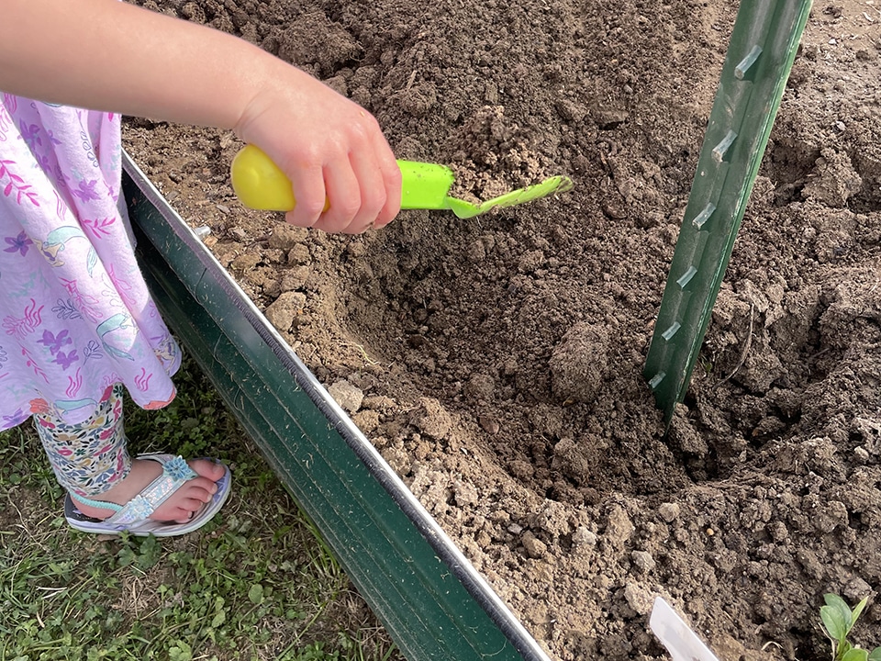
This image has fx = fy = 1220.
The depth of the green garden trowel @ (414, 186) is 73.0 cm.
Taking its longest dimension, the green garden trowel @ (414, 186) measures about 20.0 cm.
